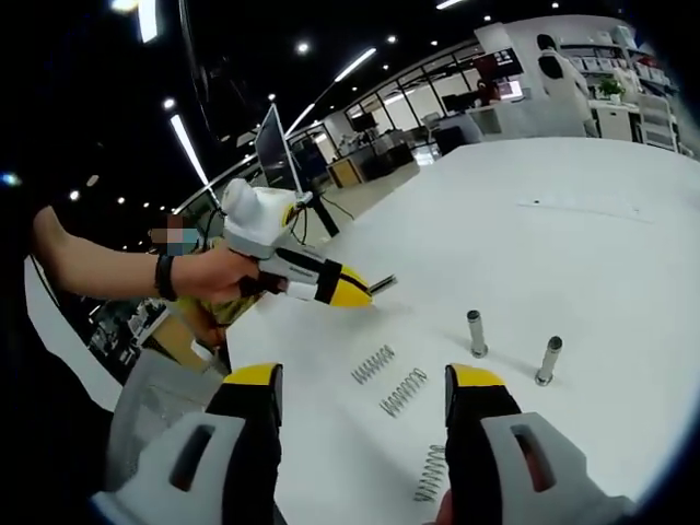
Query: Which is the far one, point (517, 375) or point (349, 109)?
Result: point (349, 109)
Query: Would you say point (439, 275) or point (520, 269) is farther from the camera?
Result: point (439, 275)
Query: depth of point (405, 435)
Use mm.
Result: 163 mm
